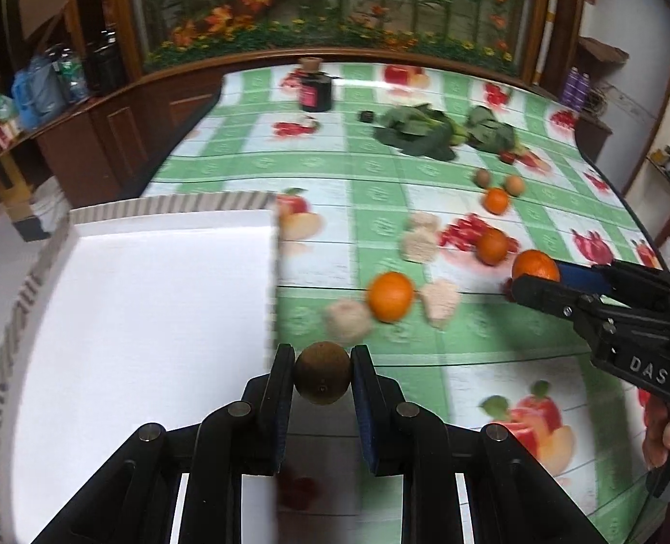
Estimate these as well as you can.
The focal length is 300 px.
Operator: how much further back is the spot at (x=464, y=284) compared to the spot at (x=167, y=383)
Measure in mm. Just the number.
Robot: 68
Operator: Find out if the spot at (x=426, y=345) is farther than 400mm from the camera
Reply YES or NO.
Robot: NO.
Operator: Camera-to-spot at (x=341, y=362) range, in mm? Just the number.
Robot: 109
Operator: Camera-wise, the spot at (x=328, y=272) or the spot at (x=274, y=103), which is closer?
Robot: spot at (x=328, y=272)
